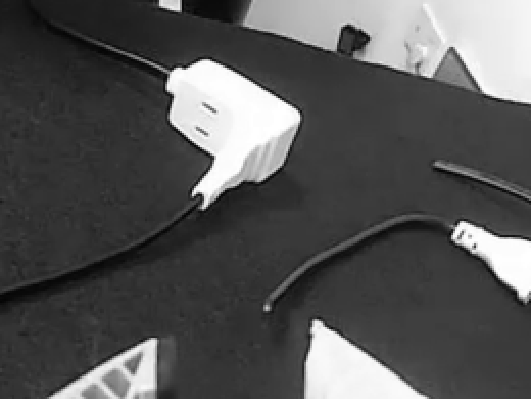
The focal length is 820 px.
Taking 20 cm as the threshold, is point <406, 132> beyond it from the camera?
Yes
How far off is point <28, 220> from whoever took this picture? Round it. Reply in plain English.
26 cm.
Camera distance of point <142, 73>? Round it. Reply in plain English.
35 cm.
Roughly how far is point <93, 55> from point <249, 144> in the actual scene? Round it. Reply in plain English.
~9 cm
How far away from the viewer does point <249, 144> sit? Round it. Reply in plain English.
Point <249, 144> sits about 30 cm away.
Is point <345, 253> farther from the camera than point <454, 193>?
No
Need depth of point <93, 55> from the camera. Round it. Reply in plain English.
Depth: 35 cm.
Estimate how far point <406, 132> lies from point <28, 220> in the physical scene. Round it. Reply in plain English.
Straight line: 20 cm.
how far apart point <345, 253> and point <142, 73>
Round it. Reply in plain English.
Approximately 12 cm.
